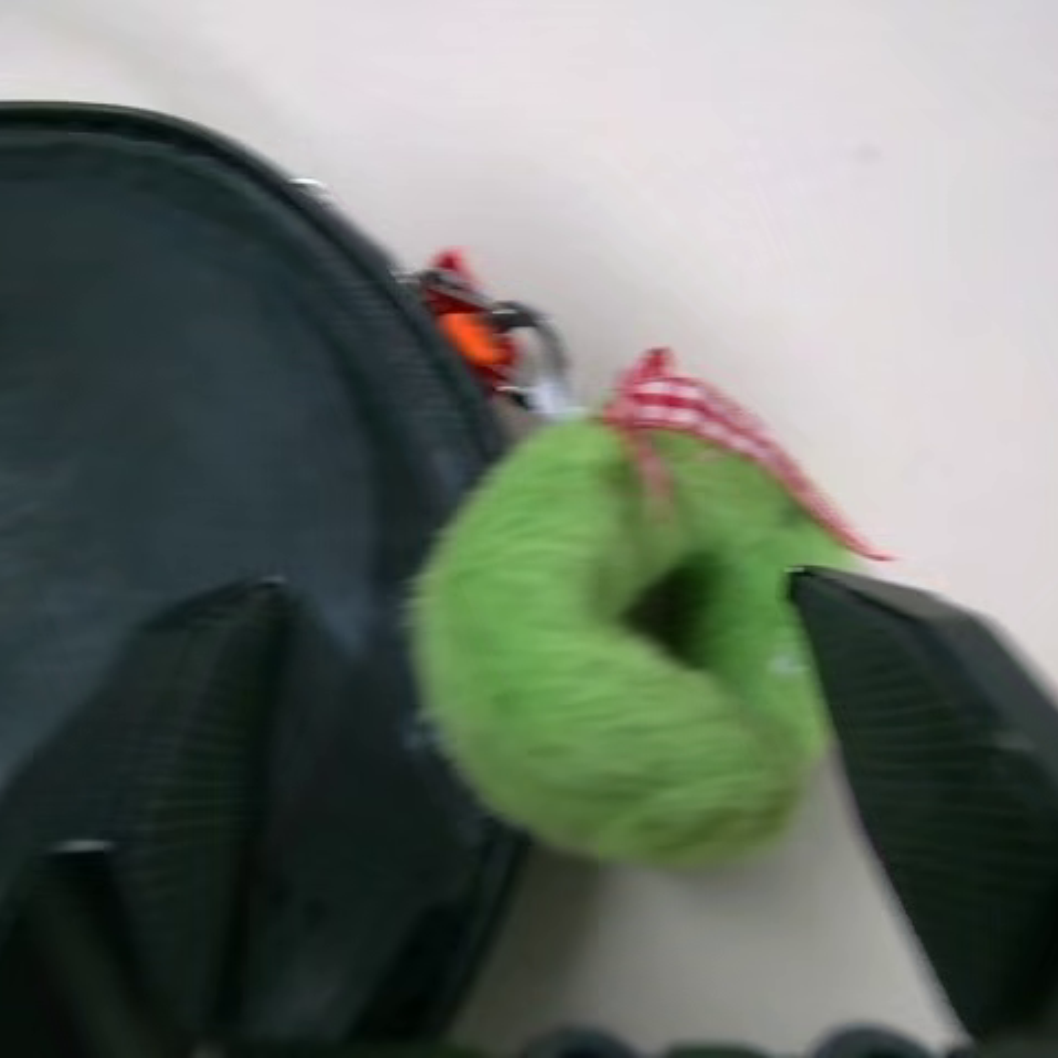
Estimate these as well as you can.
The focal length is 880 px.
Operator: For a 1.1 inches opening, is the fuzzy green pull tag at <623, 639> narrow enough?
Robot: no
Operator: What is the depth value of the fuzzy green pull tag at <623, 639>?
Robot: It's 3.5 inches away.
